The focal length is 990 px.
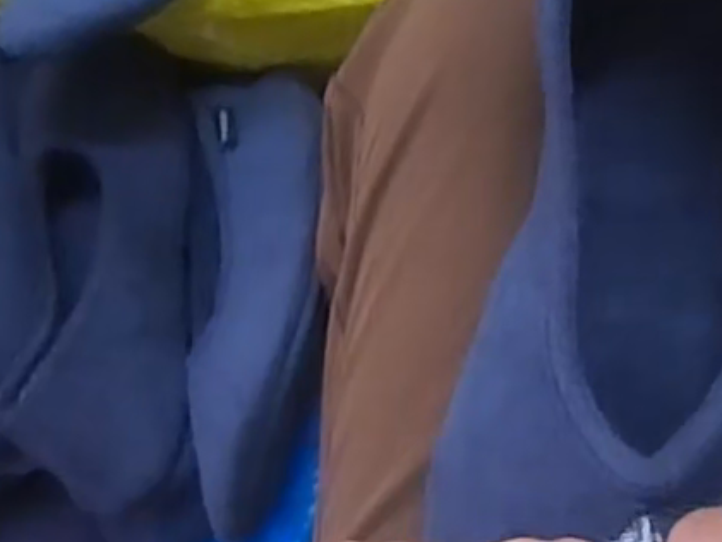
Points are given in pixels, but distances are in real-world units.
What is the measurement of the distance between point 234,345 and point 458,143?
7.13 inches

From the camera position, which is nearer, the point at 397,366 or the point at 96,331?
the point at 397,366

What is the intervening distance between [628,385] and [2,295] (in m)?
0.325

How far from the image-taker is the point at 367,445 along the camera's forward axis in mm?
316

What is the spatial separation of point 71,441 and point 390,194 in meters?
0.223

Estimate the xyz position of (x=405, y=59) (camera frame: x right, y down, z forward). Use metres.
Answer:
(0.015, -0.070, 0.328)

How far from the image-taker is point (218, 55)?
545 mm

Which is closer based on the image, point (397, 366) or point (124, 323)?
point (397, 366)

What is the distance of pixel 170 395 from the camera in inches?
18.45

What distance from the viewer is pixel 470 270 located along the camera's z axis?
11.66 inches

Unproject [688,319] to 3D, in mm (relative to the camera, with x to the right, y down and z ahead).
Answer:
(89, 13, 264)

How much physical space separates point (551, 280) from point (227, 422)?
21.0cm

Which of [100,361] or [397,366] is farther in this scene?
[100,361]

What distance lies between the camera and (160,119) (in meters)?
0.524

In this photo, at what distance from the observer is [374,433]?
314 mm

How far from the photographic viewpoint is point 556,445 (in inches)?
9.66

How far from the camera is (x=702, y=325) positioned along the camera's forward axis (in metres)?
0.263

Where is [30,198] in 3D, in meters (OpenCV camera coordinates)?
(-0.165, -0.037, 0.511)

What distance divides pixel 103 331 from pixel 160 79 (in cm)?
14.8

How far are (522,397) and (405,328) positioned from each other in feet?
0.199

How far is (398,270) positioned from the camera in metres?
0.312
